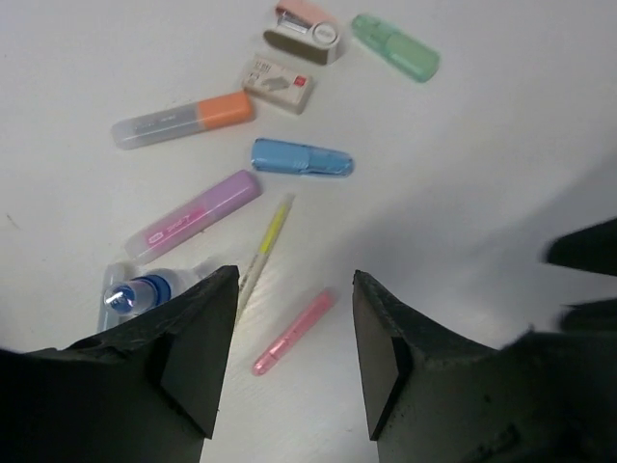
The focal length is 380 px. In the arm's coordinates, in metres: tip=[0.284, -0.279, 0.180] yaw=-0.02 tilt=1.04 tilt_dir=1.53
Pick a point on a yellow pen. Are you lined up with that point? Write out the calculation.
Yellow pen: pixel (249, 280)
Where the gripper would land, going straight down: (294, 286)
Gap right in the picture ≈ -0.038 m
Gap up in the picture ≈ 0.004 m
Picture right, in the arm's axes = (cos(yaw), sin(yaw)) = (cos(-0.02), sin(-0.02)) = (1.000, -0.020)
Picture up, in the arm's axes = (-sin(yaw), cos(yaw)) = (0.020, 1.000)
Move = gap right × picture right + gap up × picture up = -0.038 × (1.000, -0.020) + 0.004 × (0.020, 1.000) = (-0.038, 0.005) m
Goal = tip + move = (0.284, -0.279) + (-0.038, 0.005) = (0.246, -0.274) m
Distance to move = √((-0.038)² + 0.005²) = 0.038 m
Lined up (within 0.02 m)? 0.038 ≥ 0.02, so no
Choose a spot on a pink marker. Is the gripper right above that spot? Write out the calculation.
Pink marker: pixel (322, 303)
Where the gripper would land, going straight down: (294, 286)
Gap right in the picture ≈ 0.022 m
Gap up in the picture ≈ -0.015 m
Picture right, in the arm's axes = (cos(yaw), sin(yaw)) = (cos(-0.02), sin(-0.02)) = (1.000, -0.020)
Picture up, in the arm's axes = (-sin(yaw), cos(yaw)) = (0.020, 1.000)
Move = gap right × picture right + gap up × picture up = 0.022 × (1.000, -0.020) + (-0.015) × (0.020, 1.000) = (0.022, -0.015) m
Goal = tip + move = (0.284, -0.279) + (0.022, -0.015) = (0.306, -0.294) m
Distance to move = √(0.022² + (-0.015)²) = 0.027 m
Lined up (within 0.02 m)? 0.027 ≥ 0.02, so no
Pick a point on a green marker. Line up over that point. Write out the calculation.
Green marker: pixel (401, 50)
Where the gripper would land, going straight down: (294, 286)
Gap right in the picture ≈ 0.091 m
Gap up in the picture ≈ 0.204 m
Picture right, in the arm's axes = (cos(yaw), sin(yaw)) = (cos(-0.02), sin(-0.02)) = (1.000, -0.020)
Picture up, in the arm's axes = (-sin(yaw), cos(yaw)) = (0.020, 1.000)
Move = gap right × picture right + gap up × picture up = 0.091 × (1.000, -0.020) + 0.204 × (0.020, 1.000) = (0.095, 0.202) m
Goal = tip + move = (0.284, -0.279) + (0.095, 0.202) = (0.379, -0.077) m
Distance to move = √(0.095² + 0.202²) = 0.223 m
Lined up before the move (within 0.02 m)? 0.223 ≥ 0.02, so no
